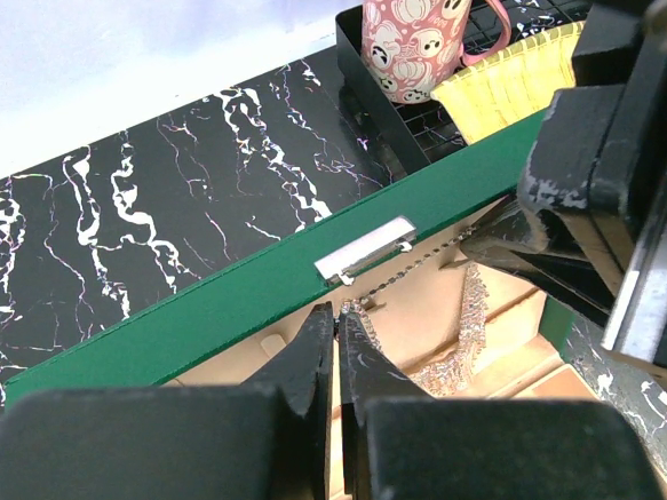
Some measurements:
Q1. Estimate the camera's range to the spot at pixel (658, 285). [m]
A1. 0.06 meters from the camera.

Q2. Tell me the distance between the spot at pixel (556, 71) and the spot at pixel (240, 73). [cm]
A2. Estimated: 31 centimeters.

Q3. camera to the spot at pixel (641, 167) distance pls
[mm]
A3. Close to 62 millimeters.

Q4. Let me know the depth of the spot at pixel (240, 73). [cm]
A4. I'd estimate 47 centimeters.

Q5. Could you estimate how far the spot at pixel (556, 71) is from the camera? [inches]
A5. Somewhere near 16 inches.

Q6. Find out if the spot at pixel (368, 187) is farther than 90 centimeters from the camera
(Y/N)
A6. N

